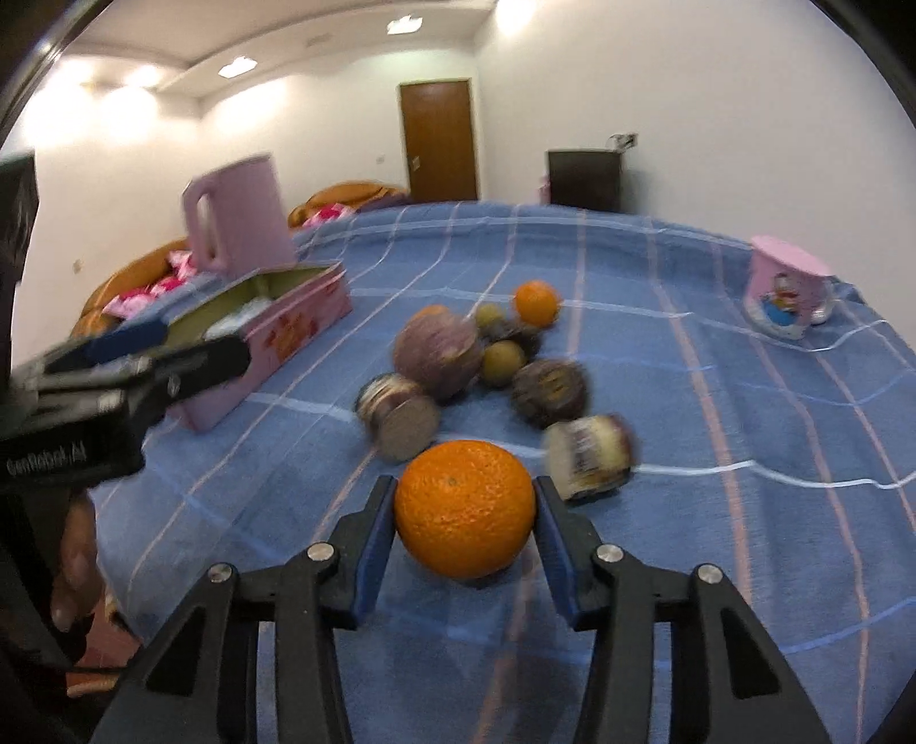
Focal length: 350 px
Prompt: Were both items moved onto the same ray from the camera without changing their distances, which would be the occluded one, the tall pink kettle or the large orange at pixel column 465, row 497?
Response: The tall pink kettle

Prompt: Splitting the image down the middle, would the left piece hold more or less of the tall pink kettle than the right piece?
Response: More

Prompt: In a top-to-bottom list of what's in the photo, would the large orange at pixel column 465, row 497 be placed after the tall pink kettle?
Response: Yes

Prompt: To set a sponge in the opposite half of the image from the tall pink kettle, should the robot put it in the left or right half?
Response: Right

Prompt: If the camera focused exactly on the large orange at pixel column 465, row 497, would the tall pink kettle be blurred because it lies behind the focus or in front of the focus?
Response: Behind the focus

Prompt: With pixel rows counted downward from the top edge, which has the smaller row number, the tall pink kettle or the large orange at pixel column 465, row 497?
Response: The tall pink kettle

